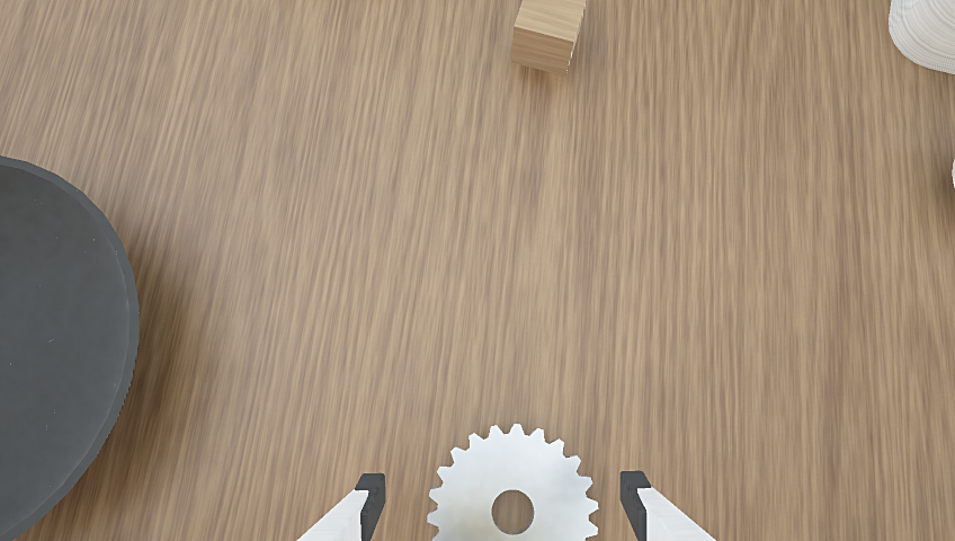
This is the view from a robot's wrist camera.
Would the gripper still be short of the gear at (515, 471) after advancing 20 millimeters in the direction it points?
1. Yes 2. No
1
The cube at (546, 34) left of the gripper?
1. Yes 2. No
2
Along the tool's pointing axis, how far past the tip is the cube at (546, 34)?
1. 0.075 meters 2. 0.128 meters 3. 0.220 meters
1
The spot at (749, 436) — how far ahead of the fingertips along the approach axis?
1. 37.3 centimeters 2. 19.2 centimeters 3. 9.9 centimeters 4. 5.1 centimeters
4
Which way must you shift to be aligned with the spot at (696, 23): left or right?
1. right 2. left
1
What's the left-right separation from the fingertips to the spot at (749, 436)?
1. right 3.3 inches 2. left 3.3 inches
1
